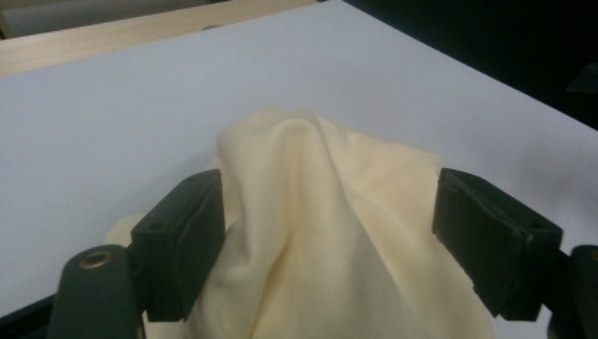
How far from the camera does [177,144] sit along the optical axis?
25.3 centimetres

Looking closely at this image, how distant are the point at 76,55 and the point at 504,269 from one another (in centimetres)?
42.2

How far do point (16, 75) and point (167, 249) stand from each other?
0.317m

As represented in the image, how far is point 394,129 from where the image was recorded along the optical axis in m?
0.329

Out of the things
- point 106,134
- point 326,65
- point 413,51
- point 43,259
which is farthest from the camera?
point 413,51

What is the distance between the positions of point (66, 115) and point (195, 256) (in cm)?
25.2

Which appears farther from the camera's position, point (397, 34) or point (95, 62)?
point (397, 34)

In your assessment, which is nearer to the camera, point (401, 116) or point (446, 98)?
point (401, 116)

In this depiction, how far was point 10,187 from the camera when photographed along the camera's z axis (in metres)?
0.199

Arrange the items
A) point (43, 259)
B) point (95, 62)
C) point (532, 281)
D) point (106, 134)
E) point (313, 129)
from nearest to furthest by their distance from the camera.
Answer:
1. point (532, 281)
2. point (313, 129)
3. point (43, 259)
4. point (106, 134)
5. point (95, 62)

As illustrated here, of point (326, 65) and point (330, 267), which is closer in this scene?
point (330, 267)

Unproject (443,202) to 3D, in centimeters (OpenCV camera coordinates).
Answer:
(4.3, 1.0, 9.0)

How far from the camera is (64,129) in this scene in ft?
0.785

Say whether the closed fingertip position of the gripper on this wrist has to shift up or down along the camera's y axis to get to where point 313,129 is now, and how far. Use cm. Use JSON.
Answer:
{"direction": "up", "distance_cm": 2.1}

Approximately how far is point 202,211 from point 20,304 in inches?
6.31

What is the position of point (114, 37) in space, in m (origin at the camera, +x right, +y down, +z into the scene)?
(-0.226, -0.162, 0.373)

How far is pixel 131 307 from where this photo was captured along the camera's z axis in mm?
51

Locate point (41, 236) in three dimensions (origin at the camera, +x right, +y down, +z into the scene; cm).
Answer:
(-15.5, 4.0, 18.3)

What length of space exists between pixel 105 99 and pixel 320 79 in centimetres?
22.4

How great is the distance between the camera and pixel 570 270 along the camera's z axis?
60mm

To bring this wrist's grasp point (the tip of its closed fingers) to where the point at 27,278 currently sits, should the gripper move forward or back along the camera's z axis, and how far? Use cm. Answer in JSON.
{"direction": "forward", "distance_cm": 5.4}

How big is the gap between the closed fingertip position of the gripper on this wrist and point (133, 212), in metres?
0.154

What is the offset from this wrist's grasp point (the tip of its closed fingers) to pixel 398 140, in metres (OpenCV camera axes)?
(0.093, -0.038, 0.204)

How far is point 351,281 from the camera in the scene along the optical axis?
0.259 feet

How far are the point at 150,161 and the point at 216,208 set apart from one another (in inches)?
7.05

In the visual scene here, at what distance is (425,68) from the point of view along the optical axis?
442mm

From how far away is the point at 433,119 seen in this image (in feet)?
1.180
